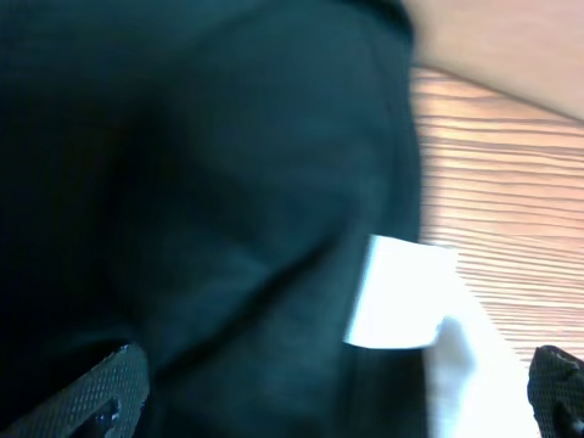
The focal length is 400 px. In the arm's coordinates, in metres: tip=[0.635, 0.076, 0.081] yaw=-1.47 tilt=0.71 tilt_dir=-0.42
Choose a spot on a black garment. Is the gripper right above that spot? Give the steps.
Black garment: at (186, 162)
Spot straight below the gripper: (263, 321)
Offset right in the image ≈ -0.036 m
Offset up in the image ≈ 0.066 m
Image right, in the arm's axes = (cos(yaw), sin(yaw)) = (cos(-1.47), sin(-1.47)) = (0.101, -0.995)
Image up, in the arm's axes = (-sin(yaw), cos(yaw)) = (0.995, 0.101)
Move = offset right * image right + offset up * image up = -0.036 * (0.101, -0.995) + 0.066 * (0.995, 0.101) = (0.062, 0.042) m
Target = tip + move = (0.635, 0.076) + (0.062, 0.042) = (0.697, 0.118) m
Length of the move = sqrt(0.062^2 + 0.042^2) = 0.075 m
Lined up (within 0.02 m)? 0.075 >= 0.02, so no
